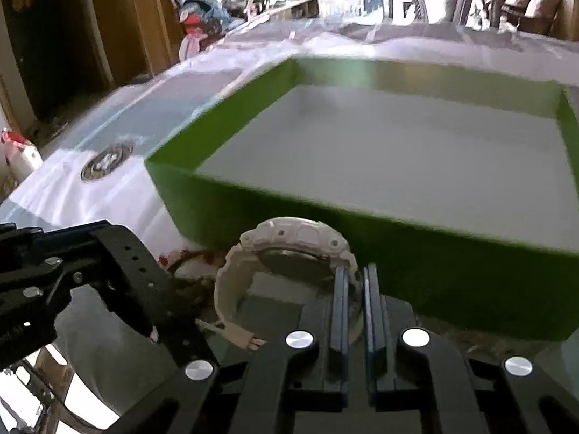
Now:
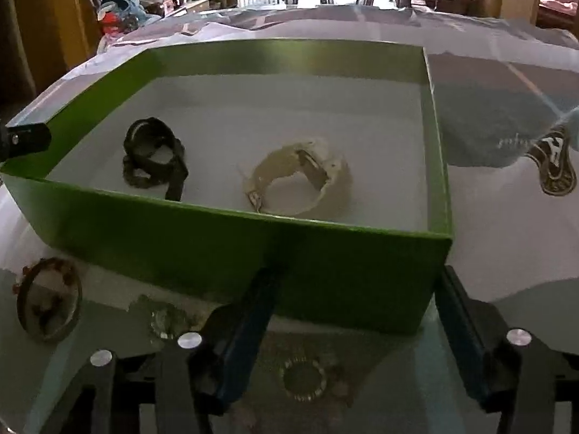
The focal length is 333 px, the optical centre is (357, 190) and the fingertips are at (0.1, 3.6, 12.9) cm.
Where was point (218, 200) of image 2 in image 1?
[392, 209]
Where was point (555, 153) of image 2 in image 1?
out of view
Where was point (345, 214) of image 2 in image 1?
[512, 232]
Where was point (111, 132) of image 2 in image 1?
[256, 133]
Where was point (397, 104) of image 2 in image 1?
[537, 134]
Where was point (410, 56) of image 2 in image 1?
[550, 93]
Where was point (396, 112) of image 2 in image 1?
[537, 141]
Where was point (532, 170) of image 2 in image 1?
out of view
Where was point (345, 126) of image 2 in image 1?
[488, 149]
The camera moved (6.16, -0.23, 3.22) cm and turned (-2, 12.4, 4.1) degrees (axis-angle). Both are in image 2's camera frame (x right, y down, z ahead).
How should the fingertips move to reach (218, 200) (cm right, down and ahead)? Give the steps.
Match in image 1: (392, 209)
Lens distortion: too large to triangulate
Depth ≈ 20.4 cm
Right of the camera ≈ -9.1 cm
Down from the camera ≈ 0.7 cm
From the fingertips = (right, down, depth) − fingertips = (-9.1, 0.7, 20.4) − (0.1, 3.6, 12.9) = (-9.2, -2.9, 7.5) cm
Would closing now pinch that exact spot? no
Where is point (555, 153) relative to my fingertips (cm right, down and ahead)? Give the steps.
Match in image 1: out of view, so can't triangulate
Depth ≈ 23.8 cm
Right of the camera ≈ 16.3 cm
Down from the camera ≈ -3.0 cm
From the fingertips = (right, down, depth) − fingertips = (16.3, -3.0, 23.8) − (0.1, 3.6, 12.9) = (16.2, -6.6, 10.9) cm
Would closing now pinch that exact spot? no
